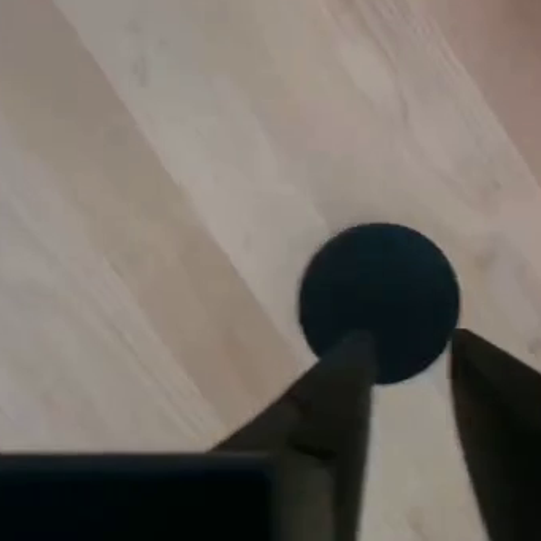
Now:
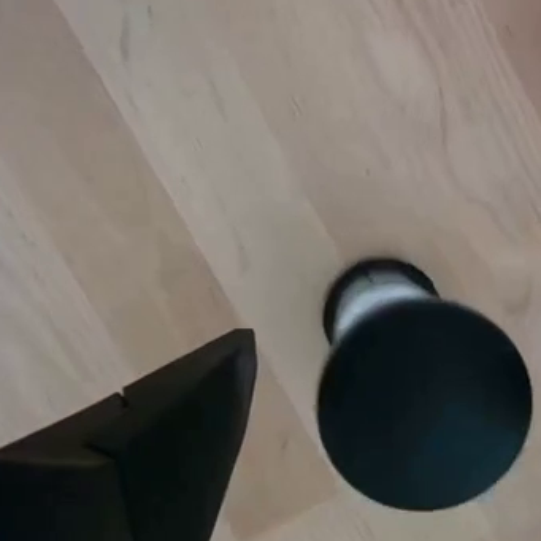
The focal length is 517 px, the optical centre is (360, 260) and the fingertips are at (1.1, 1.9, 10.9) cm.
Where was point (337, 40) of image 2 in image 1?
[312, 53]
